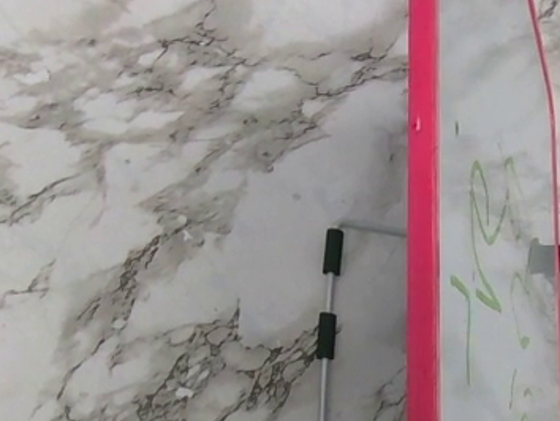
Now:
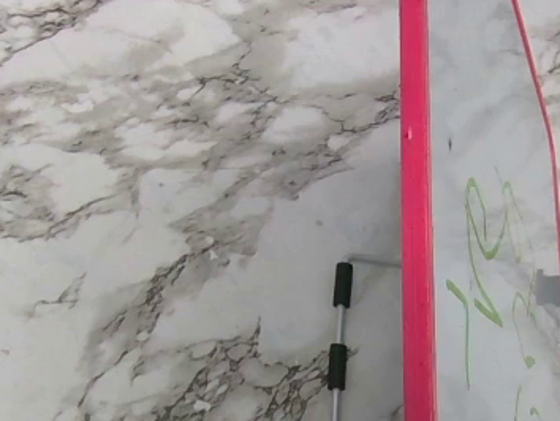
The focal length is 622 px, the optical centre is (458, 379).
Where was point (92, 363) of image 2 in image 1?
[68, 353]
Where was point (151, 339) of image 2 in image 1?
[127, 326]
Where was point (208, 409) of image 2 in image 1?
[190, 395]
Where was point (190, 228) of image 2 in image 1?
[161, 207]
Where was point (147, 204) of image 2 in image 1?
[114, 183]
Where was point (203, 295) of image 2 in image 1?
[179, 278]
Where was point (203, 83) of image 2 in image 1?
[165, 46]
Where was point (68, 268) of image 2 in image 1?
[36, 255]
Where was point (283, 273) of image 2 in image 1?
[261, 251]
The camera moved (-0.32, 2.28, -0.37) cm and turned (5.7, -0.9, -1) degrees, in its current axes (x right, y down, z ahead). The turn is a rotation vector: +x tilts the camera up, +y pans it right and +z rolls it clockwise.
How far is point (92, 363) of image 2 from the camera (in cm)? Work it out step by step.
In image 1: (68, 353)
Lens distortion: small
Corrected for the turn = (68, 353) rotated by (-5.7, 0.9, 1) degrees = (81, 408)
Disparity in y = 408 − 363 = 45 px
Pixels from centre = 408 − 379 = 29 px
Depth = (focal length × move down − pixels from centre × move ahead) ÷ disparity = (622 × 2.28 − 29 × (-0.37)) ÷ 45 = (1418.16 − (-10.73)) ÷ 45 = 1428.89 ÷ 45 = 31.8 cm
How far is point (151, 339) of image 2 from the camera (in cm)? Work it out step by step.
In image 1: (127, 326)
Lens distortion: small
Corrected for the turn = (127, 326) rotated by (-5.7, 0.9, 1) degrees = (141, 383)
Disparity in y = 383 − 339 = 44 px
Pixels from centre = 383 − 379 = 4 px
Depth = (focal length × move down − pixels from centre × move ahead) ÷ disparity = (622 × 2.28 − 4 × (-0.37)) ÷ 44 = (1418.16 − (-1.48)) ÷ 44 = 1419.64 ÷ 44 = 32.3 cm
